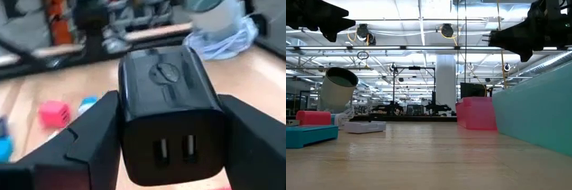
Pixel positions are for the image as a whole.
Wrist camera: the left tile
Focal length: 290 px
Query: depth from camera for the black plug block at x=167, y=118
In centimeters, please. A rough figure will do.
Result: 8
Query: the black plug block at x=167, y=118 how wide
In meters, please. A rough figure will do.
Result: 0.03
